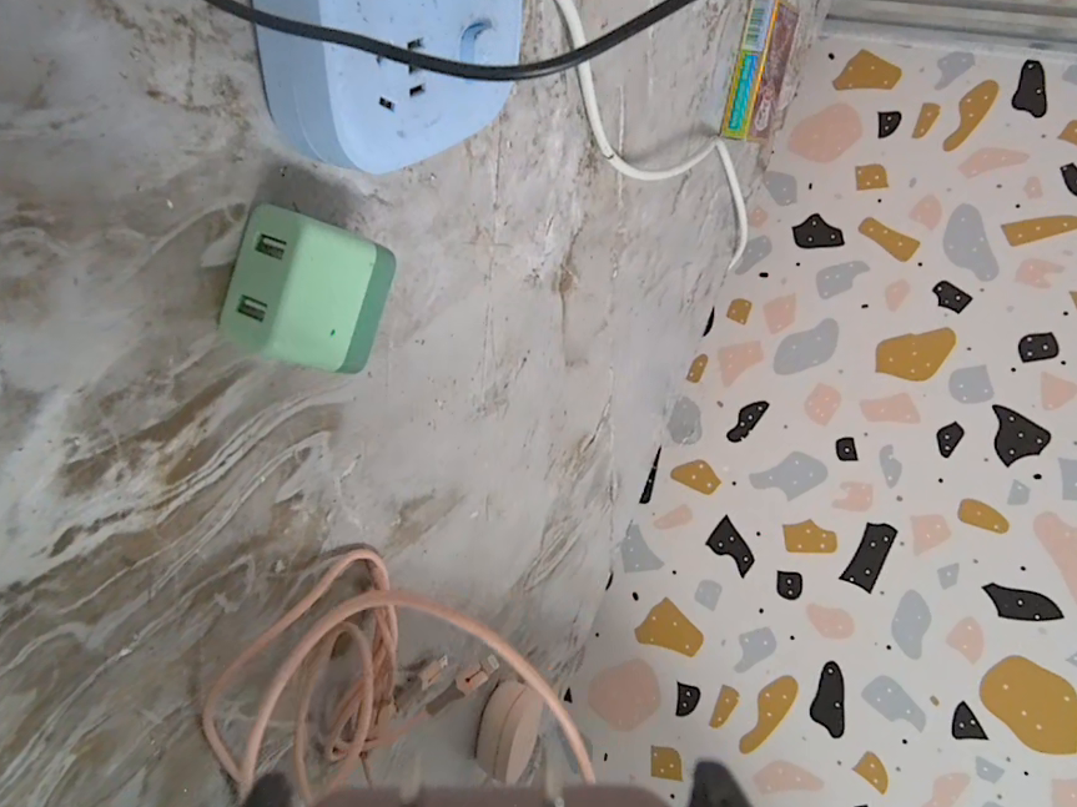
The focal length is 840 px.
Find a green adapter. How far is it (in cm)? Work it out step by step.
Pixel: (308, 282)
Endpoints: (233, 270), (381, 314)
Apparent span = √((381 - 233)² + (314 - 270)²) = 154 px
Physical span ≈ 4.7 cm
Depth = focal length · physical span / apparent span = 840 · 4.7 / 154 = 25.6 cm
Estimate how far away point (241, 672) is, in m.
0.309
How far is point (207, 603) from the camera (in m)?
0.284
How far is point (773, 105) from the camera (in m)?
0.600
